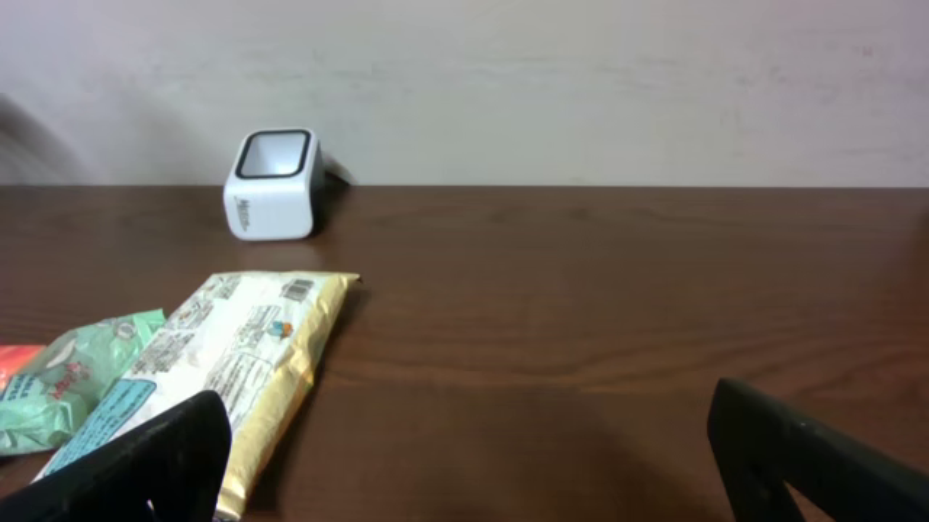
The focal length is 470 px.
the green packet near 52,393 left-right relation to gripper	Left
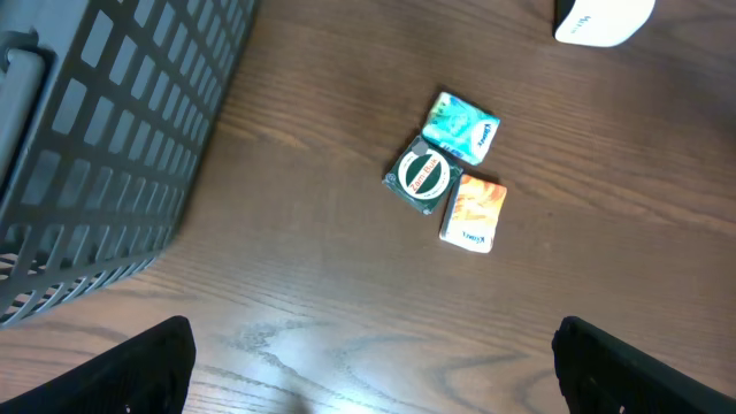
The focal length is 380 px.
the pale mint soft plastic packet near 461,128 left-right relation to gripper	Right
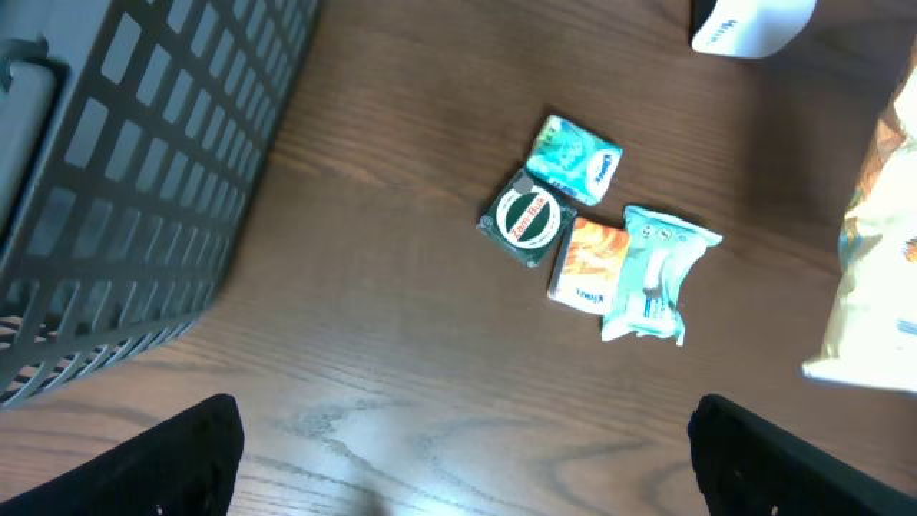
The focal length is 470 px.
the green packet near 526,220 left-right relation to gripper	Right
